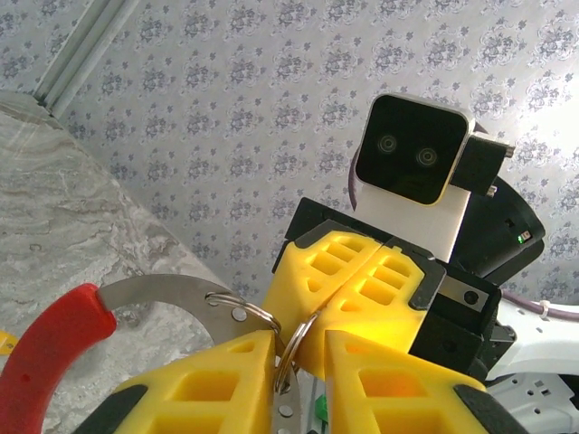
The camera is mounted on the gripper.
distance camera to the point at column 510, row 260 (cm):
24
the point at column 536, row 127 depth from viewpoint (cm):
60
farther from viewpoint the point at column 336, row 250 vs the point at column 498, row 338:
point at column 498, row 338
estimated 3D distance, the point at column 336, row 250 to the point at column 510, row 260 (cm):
17
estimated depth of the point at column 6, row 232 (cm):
41
